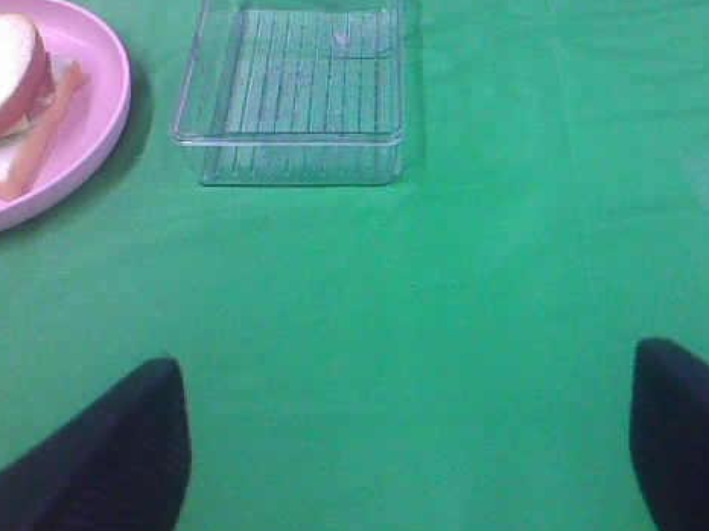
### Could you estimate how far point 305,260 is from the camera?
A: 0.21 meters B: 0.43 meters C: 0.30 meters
B: 0.43 meters

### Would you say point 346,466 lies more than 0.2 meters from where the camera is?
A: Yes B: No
A: Yes

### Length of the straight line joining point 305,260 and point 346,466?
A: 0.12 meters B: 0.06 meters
A: 0.12 meters

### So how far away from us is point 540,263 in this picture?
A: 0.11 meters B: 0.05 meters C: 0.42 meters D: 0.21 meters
C: 0.42 meters

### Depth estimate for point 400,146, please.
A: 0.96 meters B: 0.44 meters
B: 0.44 meters

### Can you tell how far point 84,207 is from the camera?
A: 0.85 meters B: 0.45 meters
B: 0.45 meters

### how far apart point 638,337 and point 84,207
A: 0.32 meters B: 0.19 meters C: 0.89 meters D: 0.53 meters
A: 0.32 meters

